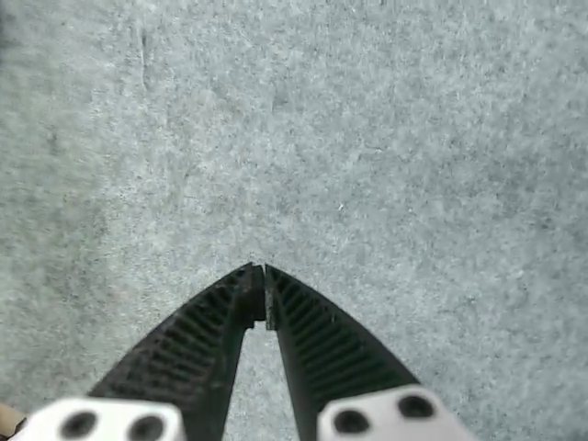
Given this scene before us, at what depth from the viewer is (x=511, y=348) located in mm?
243

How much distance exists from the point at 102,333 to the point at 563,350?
0.277m

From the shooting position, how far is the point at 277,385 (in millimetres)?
260

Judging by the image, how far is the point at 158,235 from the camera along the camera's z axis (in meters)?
0.249

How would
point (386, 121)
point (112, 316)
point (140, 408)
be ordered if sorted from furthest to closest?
point (112, 316)
point (386, 121)
point (140, 408)

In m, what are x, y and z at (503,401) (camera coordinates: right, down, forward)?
(0.128, 0.112, 0.249)

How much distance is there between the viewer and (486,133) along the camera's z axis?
0.727 ft

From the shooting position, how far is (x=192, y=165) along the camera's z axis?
0.238 m

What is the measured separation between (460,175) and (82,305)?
238mm

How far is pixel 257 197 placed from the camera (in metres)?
0.239

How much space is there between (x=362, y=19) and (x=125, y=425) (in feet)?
0.686

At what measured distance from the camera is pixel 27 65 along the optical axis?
0.235 meters

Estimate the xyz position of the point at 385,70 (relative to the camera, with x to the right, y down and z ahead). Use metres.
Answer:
(0.051, -0.076, 0.220)

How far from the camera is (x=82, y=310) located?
0.862 ft

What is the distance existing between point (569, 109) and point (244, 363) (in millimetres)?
230

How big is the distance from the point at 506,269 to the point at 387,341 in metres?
0.079

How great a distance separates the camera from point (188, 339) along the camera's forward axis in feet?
0.320

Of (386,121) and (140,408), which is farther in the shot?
(386,121)

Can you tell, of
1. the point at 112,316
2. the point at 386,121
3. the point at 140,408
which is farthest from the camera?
the point at 112,316

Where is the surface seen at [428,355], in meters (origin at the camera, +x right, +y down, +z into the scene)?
(0.083, 0.083, 0.248)

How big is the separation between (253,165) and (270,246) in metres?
0.048

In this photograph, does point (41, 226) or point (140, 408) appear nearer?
point (140, 408)
